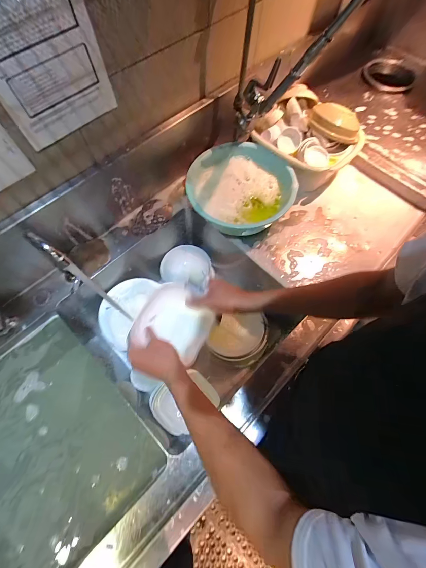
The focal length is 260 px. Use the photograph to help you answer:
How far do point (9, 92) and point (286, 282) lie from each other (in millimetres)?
738

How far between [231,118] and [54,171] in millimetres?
611

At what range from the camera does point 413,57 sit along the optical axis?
107.2 cm

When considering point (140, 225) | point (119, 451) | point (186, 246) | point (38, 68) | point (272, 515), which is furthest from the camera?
point (186, 246)

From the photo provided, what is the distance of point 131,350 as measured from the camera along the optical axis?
0.498 meters

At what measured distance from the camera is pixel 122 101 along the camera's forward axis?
2.030 feet

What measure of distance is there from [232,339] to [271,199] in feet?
1.600

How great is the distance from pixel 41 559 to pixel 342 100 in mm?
1690

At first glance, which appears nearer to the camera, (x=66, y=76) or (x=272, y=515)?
(x=272, y=515)

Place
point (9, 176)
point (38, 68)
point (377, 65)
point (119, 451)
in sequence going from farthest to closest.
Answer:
point (377, 65) > point (119, 451) > point (9, 176) > point (38, 68)

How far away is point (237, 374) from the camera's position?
0.961 meters

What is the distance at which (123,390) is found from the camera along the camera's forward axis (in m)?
0.817

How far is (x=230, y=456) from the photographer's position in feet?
1.179

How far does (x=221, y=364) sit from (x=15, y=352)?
0.622 m

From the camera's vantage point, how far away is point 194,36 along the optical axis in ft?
2.092

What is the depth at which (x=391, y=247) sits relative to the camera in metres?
0.816

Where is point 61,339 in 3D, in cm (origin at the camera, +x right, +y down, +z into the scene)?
(-44.4, 16.3, 76.3)

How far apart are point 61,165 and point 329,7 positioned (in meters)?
1.165

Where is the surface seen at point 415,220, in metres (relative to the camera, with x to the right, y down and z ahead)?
(0.661, -0.208, 0.851)

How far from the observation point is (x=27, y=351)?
71.2 centimetres

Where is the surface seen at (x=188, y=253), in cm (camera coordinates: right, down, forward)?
(-9.4, -11.7, 101.5)

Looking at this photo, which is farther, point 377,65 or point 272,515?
point 377,65

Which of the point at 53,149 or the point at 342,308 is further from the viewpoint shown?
the point at 53,149
